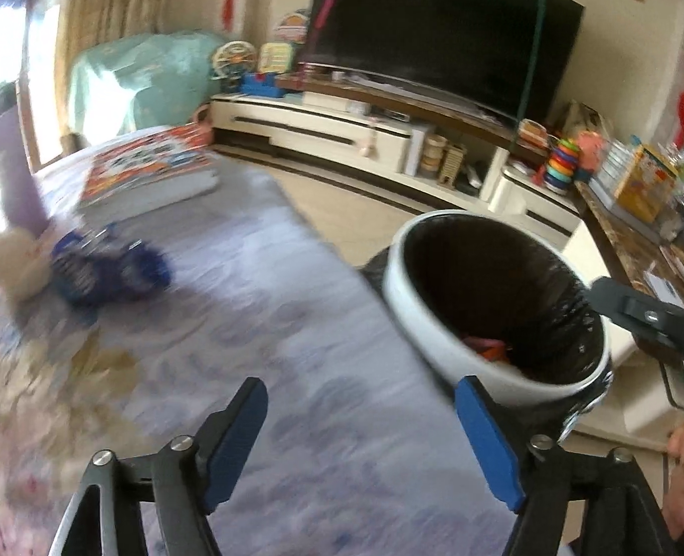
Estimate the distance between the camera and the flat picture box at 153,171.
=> 26.6 cm.
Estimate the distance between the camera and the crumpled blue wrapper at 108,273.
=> 16.1 cm.
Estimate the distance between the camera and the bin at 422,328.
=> 18.4 cm.
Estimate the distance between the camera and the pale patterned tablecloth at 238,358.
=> 16.5 cm.
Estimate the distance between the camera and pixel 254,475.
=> 12.2 cm.
